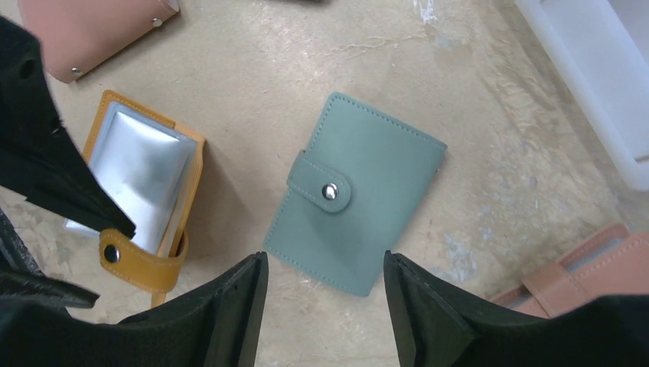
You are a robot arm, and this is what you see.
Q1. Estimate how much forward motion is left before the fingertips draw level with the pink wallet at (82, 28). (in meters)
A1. 0.156 meters

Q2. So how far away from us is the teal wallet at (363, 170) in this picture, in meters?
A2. 0.188 meters

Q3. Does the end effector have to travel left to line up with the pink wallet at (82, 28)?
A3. yes

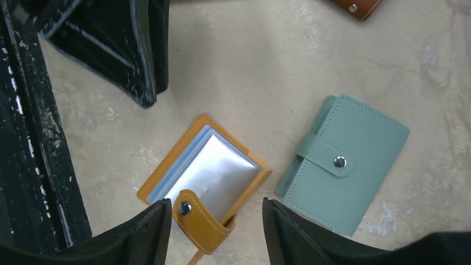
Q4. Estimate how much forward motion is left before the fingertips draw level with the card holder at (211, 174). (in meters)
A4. 0.078 meters

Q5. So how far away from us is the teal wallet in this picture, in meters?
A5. 0.217 meters

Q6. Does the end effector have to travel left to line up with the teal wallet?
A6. no

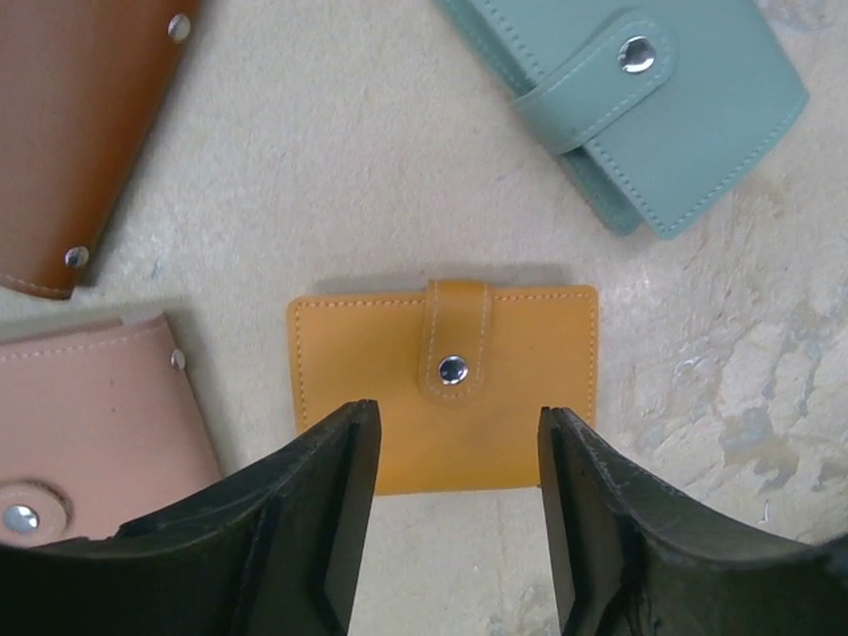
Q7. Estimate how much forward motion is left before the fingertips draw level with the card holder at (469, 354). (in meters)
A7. 0.037 meters

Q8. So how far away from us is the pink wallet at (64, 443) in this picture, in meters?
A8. 0.173 meters

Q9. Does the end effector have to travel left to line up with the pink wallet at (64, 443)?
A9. yes

